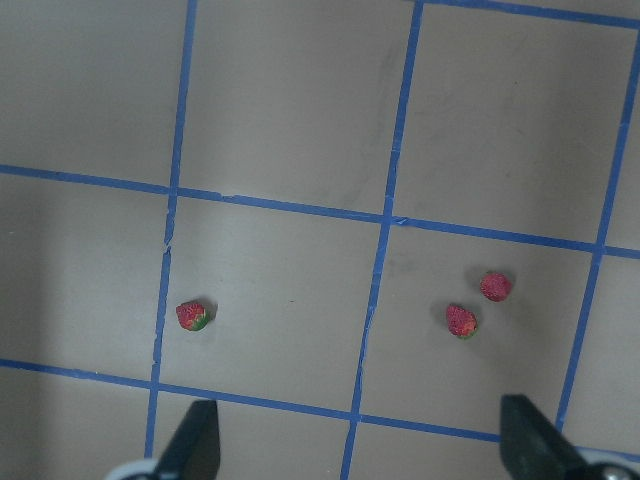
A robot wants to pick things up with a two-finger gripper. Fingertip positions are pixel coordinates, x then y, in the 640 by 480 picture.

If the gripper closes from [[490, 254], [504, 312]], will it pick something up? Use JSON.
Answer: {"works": true}

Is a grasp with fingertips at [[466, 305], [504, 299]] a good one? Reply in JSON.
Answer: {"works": false, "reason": "slips"}

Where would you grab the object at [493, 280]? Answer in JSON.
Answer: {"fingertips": [[478, 302], [506, 266]]}

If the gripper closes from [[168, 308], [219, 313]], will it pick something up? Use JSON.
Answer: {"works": true}

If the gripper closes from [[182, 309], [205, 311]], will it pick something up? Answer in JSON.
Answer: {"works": false, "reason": "too_narrow"}

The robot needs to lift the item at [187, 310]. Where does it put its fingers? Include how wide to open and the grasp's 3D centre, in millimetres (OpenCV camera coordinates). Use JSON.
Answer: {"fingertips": [[191, 334], [196, 293]], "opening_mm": 49, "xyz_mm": [-147, 83, 535]}

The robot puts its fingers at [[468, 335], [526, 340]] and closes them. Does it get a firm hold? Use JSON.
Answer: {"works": false, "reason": "finger_hits_object"}

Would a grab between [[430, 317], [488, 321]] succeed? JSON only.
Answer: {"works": true}

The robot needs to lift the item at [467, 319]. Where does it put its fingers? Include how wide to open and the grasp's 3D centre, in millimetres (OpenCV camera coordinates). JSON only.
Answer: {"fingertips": [[441, 334], [477, 306]], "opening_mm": 51, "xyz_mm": [155, 88, 520]}

